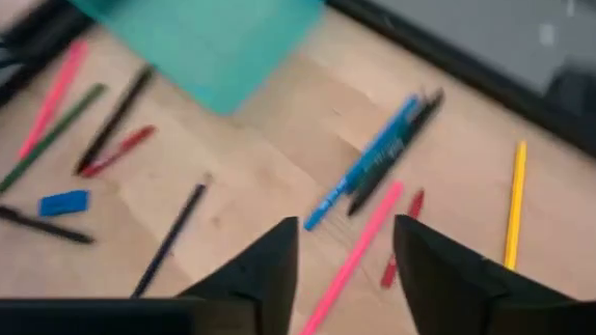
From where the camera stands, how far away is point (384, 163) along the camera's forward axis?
29.7cm

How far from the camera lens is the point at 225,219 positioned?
12.35 inches

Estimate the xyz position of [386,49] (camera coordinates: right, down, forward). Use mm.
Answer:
(91, -121, 339)

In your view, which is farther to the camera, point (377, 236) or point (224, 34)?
point (224, 34)

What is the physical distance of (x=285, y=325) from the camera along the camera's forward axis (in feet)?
0.27

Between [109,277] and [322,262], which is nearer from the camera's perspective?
[322,262]

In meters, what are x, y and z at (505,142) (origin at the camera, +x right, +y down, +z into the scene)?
(0.181, -0.022, 0.284)

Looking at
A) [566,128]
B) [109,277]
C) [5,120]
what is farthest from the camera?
[5,120]

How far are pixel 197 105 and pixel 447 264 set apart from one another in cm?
33.6

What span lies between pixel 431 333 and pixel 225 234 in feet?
0.82

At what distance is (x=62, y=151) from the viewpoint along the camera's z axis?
1.242ft

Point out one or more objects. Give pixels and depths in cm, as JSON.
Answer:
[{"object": "yellow pencil", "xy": [514, 201], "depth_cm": 26.5}, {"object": "blue eraser", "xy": [62, 203], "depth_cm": 35.0}, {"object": "pink pencil", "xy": [354, 257], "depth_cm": 27.9}, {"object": "black pen", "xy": [400, 149], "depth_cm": 30.0}, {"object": "blue pen", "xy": [366, 162], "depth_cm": 30.0}]

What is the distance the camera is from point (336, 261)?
0.921 ft

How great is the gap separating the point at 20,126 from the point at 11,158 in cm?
4.0

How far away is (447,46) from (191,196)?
0.922 feet

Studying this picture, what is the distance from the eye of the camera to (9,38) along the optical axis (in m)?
0.43

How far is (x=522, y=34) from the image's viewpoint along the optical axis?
30.6 centimetres

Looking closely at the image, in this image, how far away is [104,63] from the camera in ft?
1.35
